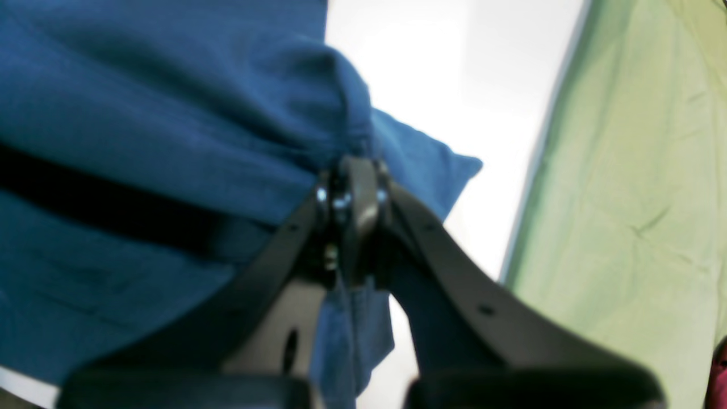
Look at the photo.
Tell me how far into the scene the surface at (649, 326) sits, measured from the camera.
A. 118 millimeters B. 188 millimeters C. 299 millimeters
C

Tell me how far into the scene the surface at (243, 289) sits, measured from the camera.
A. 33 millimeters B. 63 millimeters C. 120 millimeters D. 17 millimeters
B

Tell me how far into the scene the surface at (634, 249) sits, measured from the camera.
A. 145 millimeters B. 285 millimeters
B

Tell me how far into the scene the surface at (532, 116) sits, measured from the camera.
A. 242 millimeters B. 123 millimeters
A

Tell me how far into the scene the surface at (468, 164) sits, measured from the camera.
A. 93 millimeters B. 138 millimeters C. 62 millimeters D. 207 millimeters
D

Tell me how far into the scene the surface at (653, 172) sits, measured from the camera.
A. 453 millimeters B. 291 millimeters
B

